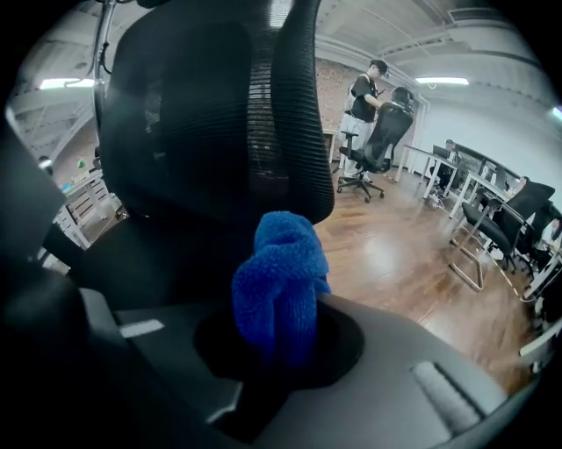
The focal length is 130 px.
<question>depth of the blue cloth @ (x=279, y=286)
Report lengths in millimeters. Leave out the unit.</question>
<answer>64</answer>
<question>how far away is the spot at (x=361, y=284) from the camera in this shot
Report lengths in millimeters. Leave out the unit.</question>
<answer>721</answer>
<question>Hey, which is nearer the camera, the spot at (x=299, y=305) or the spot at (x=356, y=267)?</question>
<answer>spot at (x=299, y=305)</answer>
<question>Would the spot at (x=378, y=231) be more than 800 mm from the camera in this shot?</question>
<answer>yes</answer>
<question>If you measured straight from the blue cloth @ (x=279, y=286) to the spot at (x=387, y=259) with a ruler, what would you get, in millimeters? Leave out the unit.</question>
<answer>1170</answer>
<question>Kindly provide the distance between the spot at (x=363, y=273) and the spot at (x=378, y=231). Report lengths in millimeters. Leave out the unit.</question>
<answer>531</answer>
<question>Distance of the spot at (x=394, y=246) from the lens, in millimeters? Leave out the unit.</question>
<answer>943</answer>
